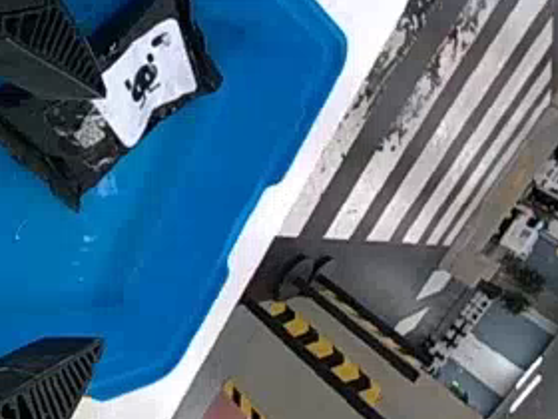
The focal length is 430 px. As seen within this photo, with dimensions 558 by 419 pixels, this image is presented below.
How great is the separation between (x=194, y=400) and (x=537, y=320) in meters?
11.388

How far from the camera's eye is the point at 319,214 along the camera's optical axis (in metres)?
2.464

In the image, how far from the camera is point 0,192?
0.258 m

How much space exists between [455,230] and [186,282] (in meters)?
6.019

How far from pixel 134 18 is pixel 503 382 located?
534.89 inches

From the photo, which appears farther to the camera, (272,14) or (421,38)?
(421,38)

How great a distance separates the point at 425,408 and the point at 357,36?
2448 mm

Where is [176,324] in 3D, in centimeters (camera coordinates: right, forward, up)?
(-8.9, 36.6, -9.9)

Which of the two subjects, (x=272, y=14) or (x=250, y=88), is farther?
(x=250, y=88)

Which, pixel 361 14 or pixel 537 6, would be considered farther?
pixel 537 6

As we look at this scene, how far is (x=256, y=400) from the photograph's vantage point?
2.642 meters

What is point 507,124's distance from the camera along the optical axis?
465.0 centimetres

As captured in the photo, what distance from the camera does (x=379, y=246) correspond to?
3.695m

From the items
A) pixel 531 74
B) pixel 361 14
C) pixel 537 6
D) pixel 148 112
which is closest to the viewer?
pixel 148 112

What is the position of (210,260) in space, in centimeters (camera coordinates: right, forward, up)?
(-5.7, 35.2, -4.2)

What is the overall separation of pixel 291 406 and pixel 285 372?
0.194 metres

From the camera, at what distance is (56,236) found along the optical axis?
30.7cm

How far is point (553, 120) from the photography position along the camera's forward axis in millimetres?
6052

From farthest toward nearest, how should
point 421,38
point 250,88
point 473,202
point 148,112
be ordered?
point 473,202 → point 421,38 → point 250,88 → point 148,112

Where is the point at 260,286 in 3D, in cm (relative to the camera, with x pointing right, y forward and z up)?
(-10.9, 241.0, -43.1)

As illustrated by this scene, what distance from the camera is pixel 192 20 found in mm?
246

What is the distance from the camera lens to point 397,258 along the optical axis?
4.346 meters

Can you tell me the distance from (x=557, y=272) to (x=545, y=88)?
770.5 cm
